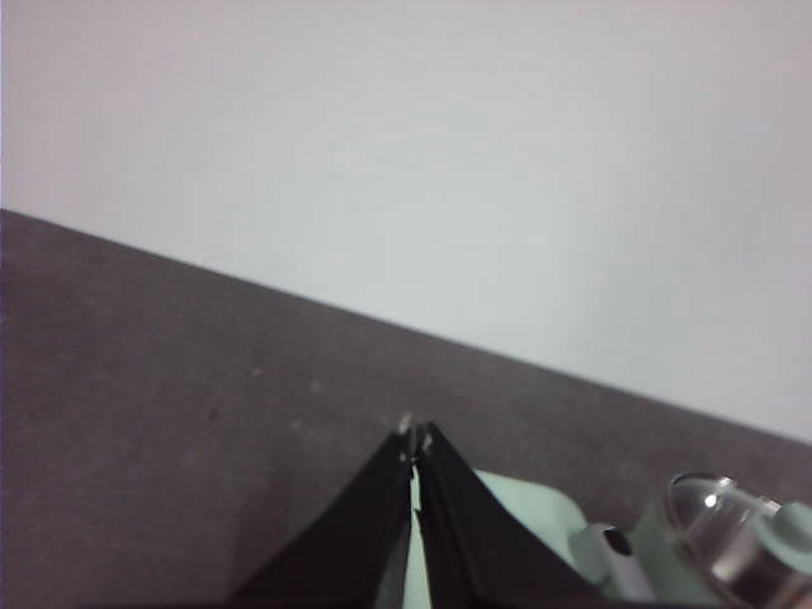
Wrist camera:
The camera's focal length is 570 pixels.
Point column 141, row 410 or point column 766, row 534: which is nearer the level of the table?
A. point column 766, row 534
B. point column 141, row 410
B

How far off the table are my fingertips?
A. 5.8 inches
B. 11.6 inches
B

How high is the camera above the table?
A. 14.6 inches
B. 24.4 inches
A

